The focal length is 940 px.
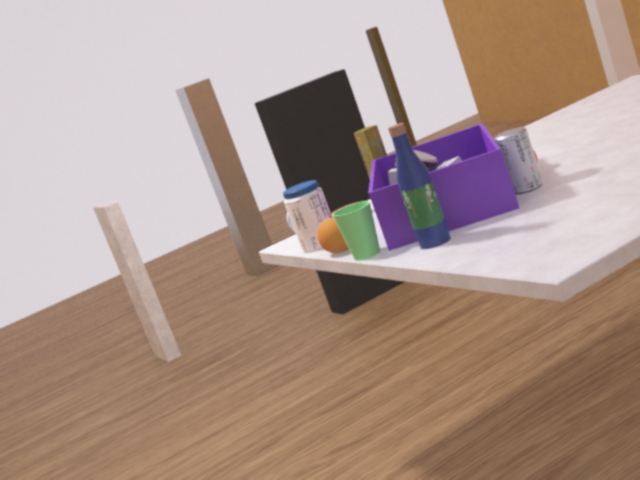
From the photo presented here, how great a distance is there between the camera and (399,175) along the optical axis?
5.567ft

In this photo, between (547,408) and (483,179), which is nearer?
(483,179)

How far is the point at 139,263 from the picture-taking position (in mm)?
3832

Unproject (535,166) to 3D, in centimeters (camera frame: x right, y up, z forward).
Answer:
(42.7, 14.6, 185.3)

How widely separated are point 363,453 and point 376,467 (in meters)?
0.105

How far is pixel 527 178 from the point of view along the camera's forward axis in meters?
1.848

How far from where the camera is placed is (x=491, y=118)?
273.59 inches

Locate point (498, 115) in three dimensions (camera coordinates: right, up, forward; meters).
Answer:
(1.304, 0.909, 6.839)

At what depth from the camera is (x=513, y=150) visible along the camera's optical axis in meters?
1.837

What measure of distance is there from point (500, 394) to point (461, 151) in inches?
29.60

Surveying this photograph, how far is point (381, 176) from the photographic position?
2146mm

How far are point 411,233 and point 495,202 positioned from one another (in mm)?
168

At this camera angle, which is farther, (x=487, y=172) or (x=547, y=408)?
(x=547, y=408)

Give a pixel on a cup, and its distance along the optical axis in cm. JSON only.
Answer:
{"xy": [358, 229], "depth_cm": 178.6}

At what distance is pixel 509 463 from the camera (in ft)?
7.075

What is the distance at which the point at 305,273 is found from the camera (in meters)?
4.545

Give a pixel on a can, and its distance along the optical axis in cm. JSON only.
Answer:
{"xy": [520, 160], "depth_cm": 184.0}

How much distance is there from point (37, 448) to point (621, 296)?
2130mm

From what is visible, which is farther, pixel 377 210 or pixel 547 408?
pixel 547 408
